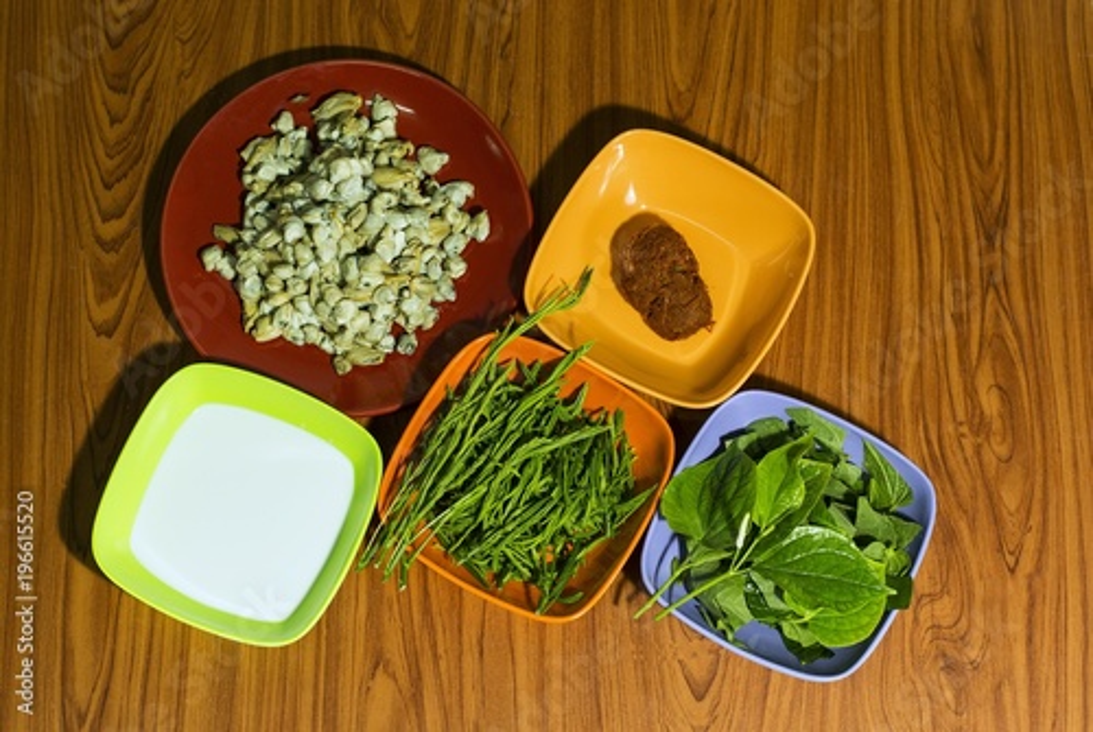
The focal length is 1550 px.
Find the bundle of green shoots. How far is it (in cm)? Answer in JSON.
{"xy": [512, 475], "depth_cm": 91.2}
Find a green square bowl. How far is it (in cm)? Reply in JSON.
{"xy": [237, 505], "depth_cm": 92.6}
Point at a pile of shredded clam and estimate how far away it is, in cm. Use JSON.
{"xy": [346, 234], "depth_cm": 93.7}
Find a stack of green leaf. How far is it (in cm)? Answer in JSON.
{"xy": [792, 536], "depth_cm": 87.7}
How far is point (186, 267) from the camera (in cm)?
93.7
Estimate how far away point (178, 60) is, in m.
0.989
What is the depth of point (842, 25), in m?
1.004
